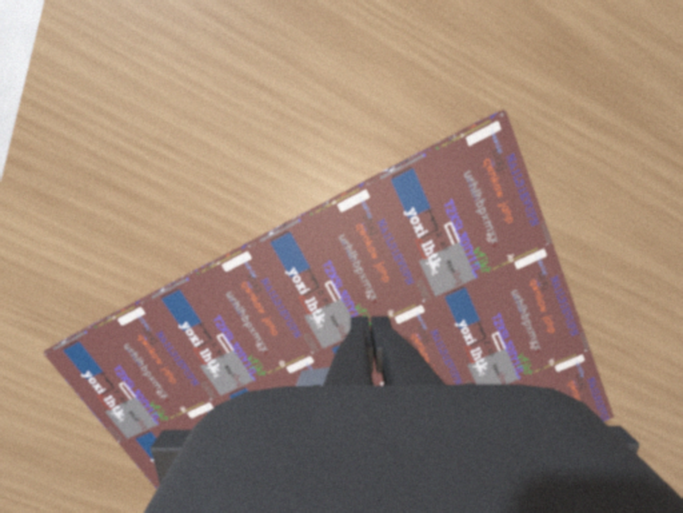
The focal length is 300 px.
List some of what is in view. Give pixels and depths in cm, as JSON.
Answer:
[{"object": "book", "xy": [339, 261], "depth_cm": 13.8}]

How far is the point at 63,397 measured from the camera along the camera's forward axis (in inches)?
7.25

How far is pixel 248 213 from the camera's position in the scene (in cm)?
15.6

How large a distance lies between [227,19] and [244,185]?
0.07m

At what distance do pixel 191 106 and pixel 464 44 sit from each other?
0.13 meters

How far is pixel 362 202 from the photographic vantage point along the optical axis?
0.430ft

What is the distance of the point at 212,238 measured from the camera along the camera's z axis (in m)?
0.16

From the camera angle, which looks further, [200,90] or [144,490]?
[144,490]

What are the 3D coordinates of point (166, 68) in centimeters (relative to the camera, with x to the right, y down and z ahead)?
(-8.2, -8.8, 14.0)

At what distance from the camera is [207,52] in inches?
5.45

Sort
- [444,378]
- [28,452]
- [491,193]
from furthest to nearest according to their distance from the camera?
[28,452] → [444,378] → [491,193]

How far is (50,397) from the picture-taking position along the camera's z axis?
0.604 ft

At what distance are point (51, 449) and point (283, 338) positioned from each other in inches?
7.31

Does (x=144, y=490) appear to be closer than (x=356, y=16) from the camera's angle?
No

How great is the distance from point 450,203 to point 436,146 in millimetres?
25

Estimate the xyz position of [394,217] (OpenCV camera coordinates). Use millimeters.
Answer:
(23, -17, 133)

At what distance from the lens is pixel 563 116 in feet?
0.47

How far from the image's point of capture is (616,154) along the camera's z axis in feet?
0.48
